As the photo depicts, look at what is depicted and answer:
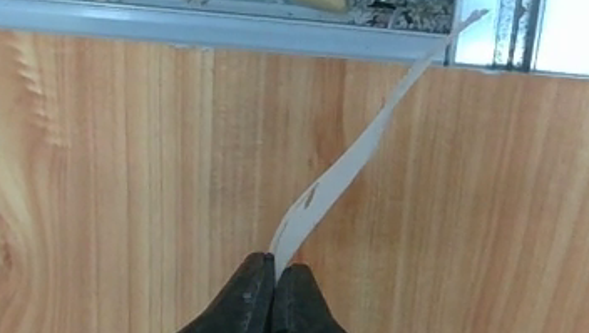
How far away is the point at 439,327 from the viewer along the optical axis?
6.14 inches

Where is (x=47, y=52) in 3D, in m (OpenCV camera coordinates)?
(-0.058, -0.027, 0.169)

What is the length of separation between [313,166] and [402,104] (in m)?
0.02

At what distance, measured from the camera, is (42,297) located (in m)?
0.18

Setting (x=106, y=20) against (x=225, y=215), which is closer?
(x=225, y=215)

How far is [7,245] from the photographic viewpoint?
181 millimetres

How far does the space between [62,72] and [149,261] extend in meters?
0.05

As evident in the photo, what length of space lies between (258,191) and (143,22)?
57 millimetres

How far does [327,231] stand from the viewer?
6.25 inches

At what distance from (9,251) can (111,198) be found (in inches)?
1.30

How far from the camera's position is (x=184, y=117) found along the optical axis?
0.535 ft

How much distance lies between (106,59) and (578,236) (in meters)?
0.11

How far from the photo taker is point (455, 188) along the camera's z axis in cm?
15.0

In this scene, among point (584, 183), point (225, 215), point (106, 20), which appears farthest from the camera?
point (106, 20)

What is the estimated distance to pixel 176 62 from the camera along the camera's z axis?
0.530ft

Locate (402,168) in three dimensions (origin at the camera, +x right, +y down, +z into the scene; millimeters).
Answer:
(23, 0, 152)

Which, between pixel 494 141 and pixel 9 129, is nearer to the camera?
pixel 494 141

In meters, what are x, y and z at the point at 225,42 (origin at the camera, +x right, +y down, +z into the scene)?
(-0.017, -0.030, 0.177)

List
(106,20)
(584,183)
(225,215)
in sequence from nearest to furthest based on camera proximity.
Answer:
(584,183) → (225,215) → (106,20)

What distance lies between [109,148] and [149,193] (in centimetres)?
1.4

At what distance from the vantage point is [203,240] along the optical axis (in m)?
0.17

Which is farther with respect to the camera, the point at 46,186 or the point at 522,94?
the point at 46,186

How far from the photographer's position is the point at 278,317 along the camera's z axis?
4.19 inches
